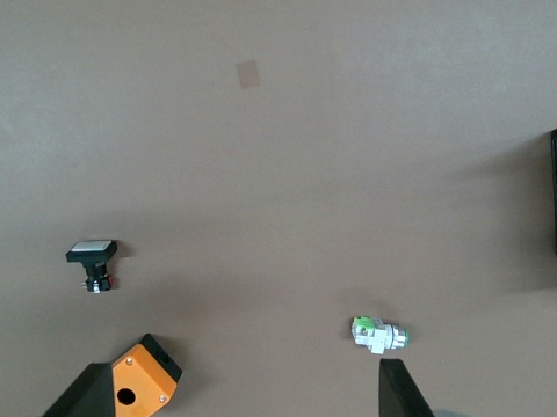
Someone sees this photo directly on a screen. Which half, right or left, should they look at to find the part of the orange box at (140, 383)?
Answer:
left
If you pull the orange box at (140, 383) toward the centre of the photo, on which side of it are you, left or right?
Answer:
right
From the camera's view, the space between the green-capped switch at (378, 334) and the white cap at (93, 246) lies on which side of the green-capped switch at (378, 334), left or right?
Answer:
left
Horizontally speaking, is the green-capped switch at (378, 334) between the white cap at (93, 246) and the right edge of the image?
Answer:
yes
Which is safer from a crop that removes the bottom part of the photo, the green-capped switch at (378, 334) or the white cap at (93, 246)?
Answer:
the white cap
